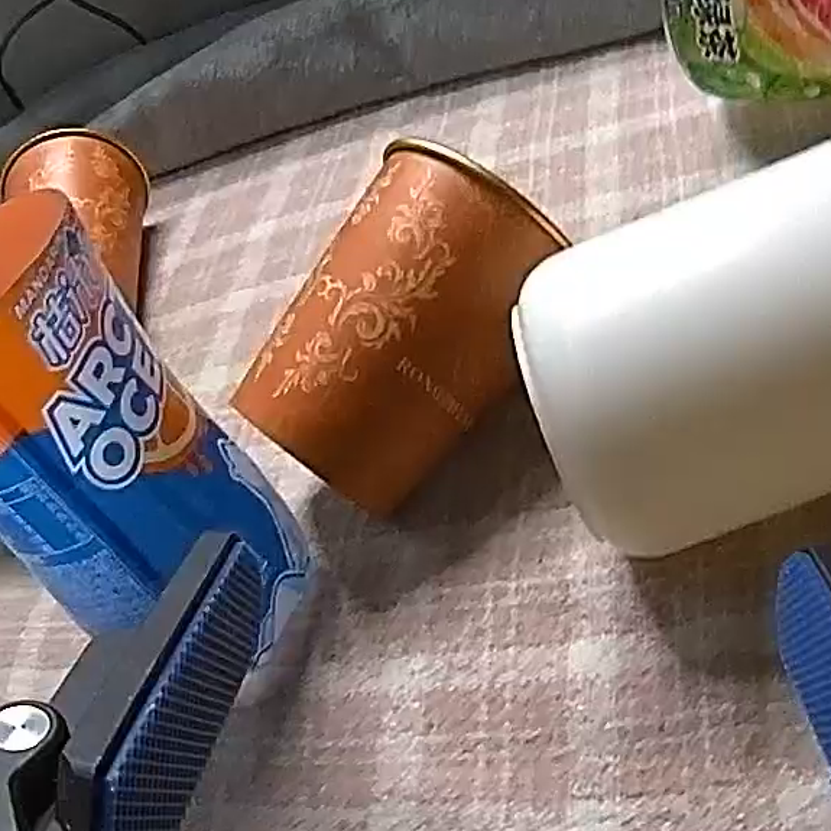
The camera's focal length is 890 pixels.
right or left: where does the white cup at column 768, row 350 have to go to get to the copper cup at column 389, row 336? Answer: left
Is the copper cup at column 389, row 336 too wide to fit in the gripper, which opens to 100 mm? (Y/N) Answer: N
